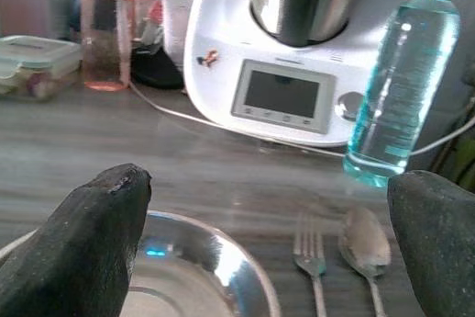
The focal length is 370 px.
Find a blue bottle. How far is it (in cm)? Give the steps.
Position in the image: (419, 40)
Edges: (376, 64), (436, 88)
Span in pixels = sqrt((436 - 376)**2 + (88 - 64)**2) = 65 px
Actual span ~ 6.6 cm
Depth = focal length * actual span / span in pixels = 370 * 6.6 / 65 = 37.6 cm
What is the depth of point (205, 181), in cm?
38.0
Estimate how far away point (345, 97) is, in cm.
47.7
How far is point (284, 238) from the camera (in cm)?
31.2
